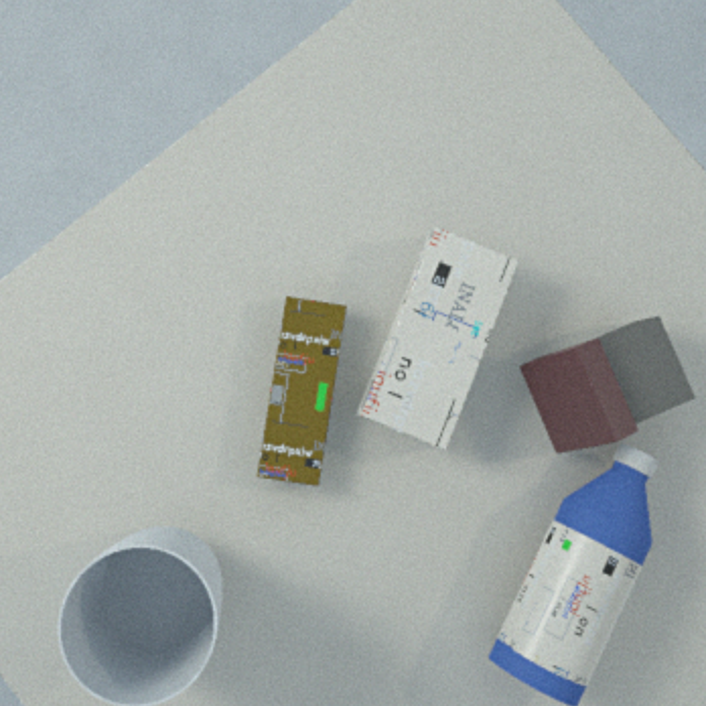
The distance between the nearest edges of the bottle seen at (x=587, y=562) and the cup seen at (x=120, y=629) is 19.0 centimetres.
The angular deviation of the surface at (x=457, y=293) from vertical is 90 degrees.
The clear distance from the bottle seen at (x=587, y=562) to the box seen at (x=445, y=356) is 9.4 centimetres.
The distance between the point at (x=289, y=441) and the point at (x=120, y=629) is 17.8 centimetres.
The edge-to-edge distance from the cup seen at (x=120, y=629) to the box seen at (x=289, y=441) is 5.9 centimetres.
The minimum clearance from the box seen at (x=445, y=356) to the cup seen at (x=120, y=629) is 14.0 centimetres.
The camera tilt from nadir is 5 degrees.
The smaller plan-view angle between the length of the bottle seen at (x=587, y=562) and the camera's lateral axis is 62 degrees.
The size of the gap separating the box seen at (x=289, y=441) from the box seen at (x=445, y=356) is 2.0 centimetres.
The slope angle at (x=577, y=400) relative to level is 67 degrees.
